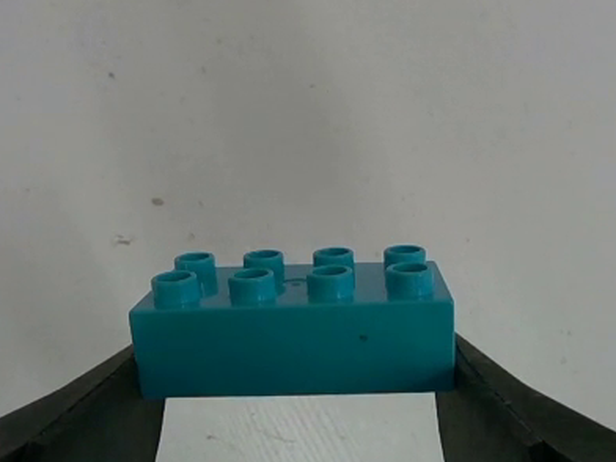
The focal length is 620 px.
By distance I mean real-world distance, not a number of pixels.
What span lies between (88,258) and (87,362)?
2.00 inches

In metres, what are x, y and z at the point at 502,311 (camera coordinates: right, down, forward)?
(0.121, 0.051, 0.383)

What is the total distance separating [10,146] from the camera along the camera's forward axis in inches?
12.05

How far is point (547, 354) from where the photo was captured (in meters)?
0.39

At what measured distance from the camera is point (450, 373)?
0.12 m

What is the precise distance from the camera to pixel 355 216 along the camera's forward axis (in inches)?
14.21

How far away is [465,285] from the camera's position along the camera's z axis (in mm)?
377

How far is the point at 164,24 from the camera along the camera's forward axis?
34.4 centimetres

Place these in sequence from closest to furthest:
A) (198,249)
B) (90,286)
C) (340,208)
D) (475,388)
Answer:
(475,388) → (90,286) → (198,249) → (340,208)

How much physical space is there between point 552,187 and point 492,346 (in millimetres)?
118

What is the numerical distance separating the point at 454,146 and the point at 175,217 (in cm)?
18.0

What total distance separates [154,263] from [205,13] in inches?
5.62

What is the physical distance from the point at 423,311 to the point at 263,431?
0.23 metres

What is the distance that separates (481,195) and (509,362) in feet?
0.35

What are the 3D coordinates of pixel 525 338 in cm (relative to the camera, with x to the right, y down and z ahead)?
(13.7, 6.8, 38.5)

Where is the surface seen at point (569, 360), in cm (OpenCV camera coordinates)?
(17.0, 8.4, 39.3)

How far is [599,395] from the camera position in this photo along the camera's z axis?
397 mm

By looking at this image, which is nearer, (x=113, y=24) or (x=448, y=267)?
(x=113, y=24)

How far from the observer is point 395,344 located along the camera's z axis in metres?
0.12

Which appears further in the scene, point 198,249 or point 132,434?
point 198,249

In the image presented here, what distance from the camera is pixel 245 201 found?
341 mm

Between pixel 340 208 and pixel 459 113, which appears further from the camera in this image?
pixel 459 113

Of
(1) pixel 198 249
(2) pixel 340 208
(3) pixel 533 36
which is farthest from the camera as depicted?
(3) pixel 533 36
